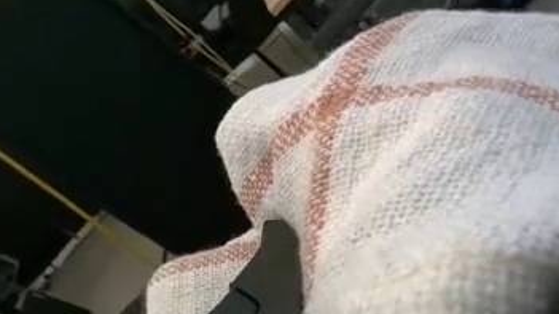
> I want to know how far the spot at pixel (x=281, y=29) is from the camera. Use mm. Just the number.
2650
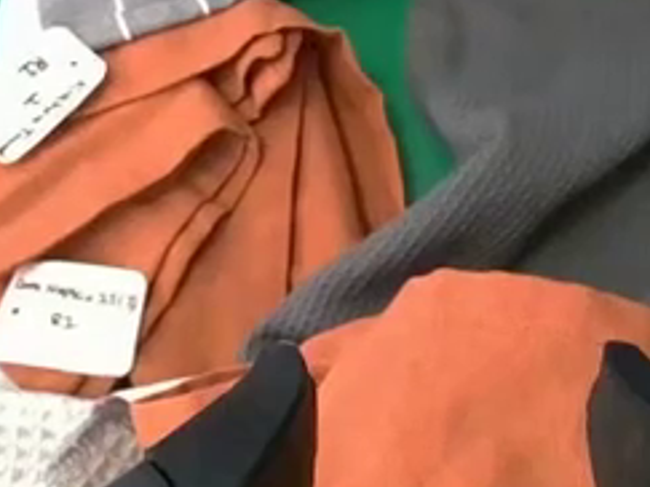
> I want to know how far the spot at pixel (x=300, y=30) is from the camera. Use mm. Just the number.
297
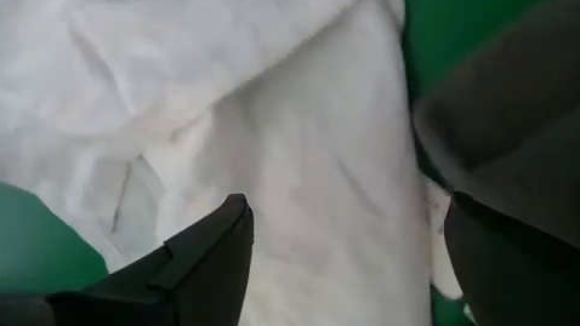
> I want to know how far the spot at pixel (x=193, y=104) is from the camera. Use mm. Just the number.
166
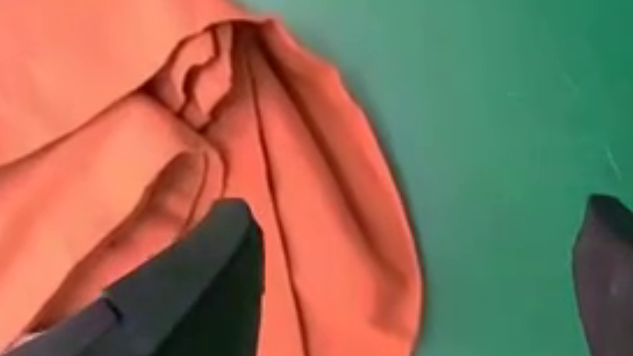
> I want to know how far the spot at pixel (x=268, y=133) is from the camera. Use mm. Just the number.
250
